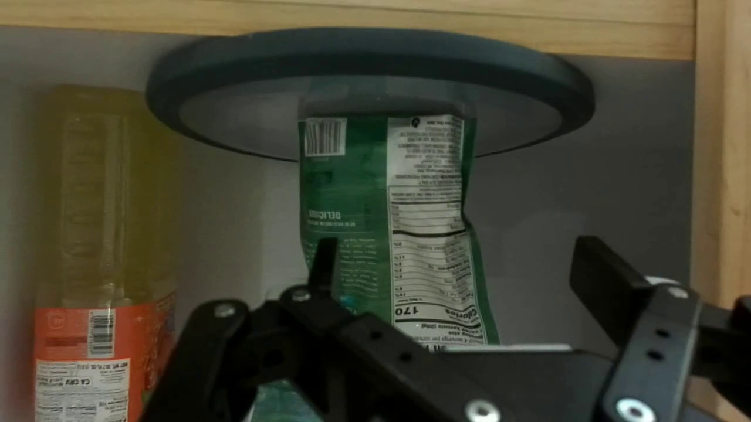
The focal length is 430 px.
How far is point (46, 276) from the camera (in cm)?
27.9
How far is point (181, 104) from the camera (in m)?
0.25
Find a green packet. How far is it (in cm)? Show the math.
Pixel: (384, 164)
Edges: (301, 241), (470, 224)
Size in the image = √((470 − 301)² + (241 − 224)²) = 170 px
True size ≈ 10.1 cm
Depth = focal length × true size / size in the image = 430 × 10.1 / 170 = 25.5 cm
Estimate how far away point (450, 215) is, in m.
0.24
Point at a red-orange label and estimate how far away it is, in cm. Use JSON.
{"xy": [102, 347], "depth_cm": 28.2}
